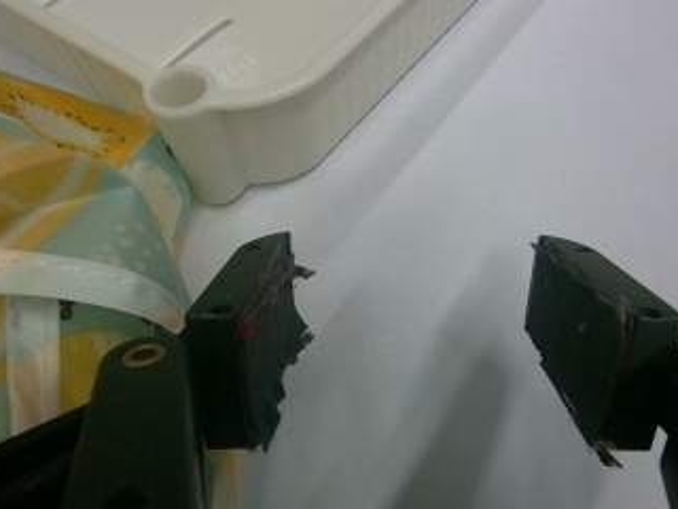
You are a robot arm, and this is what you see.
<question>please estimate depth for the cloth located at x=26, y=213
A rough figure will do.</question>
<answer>0.08 m from the camera.</answer>
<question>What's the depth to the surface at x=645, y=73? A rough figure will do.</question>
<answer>Depth: 0.16 m.</answer>
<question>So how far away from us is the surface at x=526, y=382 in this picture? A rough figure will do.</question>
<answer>The camera is 0.11 m from the surface at x=526, y=382.</answer>
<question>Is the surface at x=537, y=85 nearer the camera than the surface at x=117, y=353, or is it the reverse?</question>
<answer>the surface at x=117, y=353</answer>
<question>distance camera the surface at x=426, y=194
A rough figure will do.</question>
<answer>0.14 m or so.</answer>
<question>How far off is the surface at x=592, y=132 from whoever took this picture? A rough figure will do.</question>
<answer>0.15 m or so.</answer>
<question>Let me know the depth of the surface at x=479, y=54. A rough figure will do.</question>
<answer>About 0.17 m.</answer>
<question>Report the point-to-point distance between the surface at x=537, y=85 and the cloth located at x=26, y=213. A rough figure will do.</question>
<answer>My estimate is 0.15 m.</answer>
